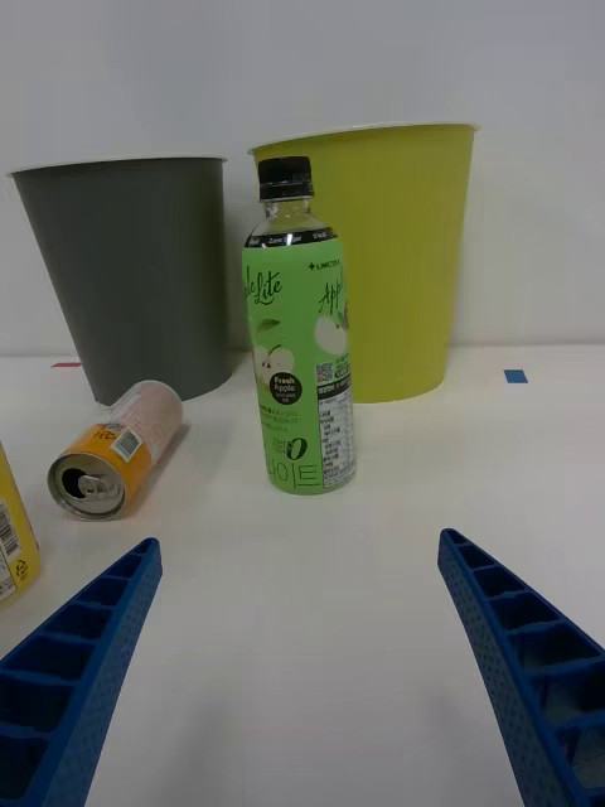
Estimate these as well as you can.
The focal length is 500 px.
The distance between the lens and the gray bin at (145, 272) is 447 millimeters.
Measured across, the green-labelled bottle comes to 61 millimeters.
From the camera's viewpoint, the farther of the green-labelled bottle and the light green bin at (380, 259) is the light green bin.
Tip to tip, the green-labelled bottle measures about 207 millimeters.
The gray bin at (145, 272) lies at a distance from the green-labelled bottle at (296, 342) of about 225 millimeters.
